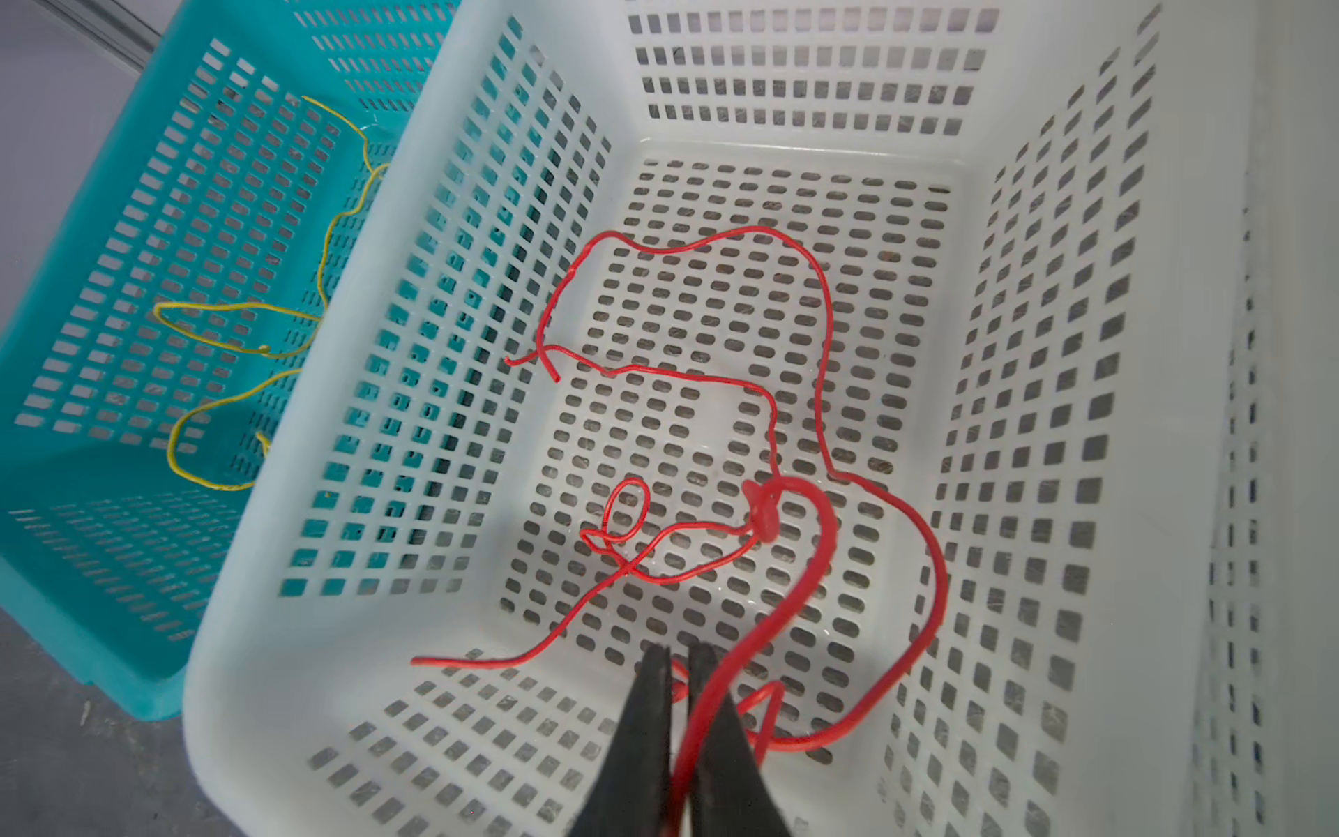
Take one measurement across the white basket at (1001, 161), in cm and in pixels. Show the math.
Actual size ≈ 27.0 cm
Opposite edges: (285, 418), (1220, 418)
Size in the image = 1220 − 285 = 935 px
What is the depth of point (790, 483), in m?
0.210
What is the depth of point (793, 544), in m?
0.210
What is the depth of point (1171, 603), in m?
0.095
